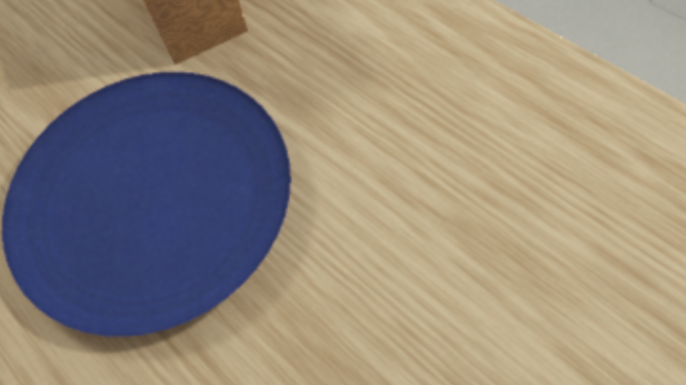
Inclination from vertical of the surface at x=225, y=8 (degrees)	0
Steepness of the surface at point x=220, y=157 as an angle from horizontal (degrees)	0
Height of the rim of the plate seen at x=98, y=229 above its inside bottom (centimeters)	1.3
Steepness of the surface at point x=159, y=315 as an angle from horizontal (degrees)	21
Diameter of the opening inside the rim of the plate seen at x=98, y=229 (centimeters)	21.4
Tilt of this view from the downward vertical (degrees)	29
